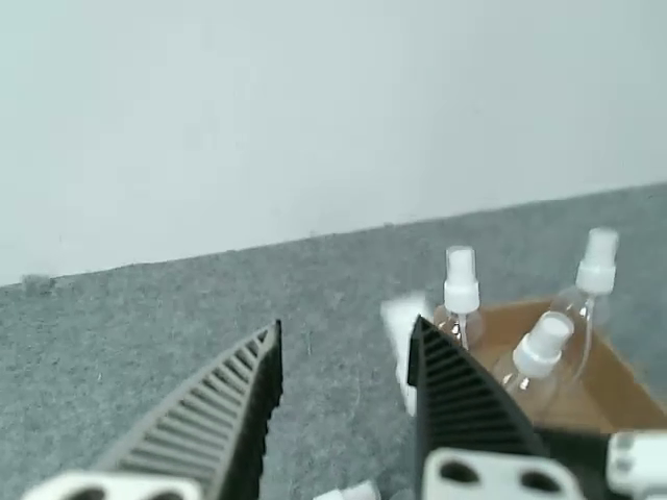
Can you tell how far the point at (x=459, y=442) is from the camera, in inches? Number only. 3.2
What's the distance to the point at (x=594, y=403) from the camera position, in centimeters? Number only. 34.6
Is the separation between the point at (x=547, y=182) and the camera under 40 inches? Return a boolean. true
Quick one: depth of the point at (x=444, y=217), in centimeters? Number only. 52.8
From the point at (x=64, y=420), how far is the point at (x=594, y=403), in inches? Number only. 15.4
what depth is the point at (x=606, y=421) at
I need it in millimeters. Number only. 335
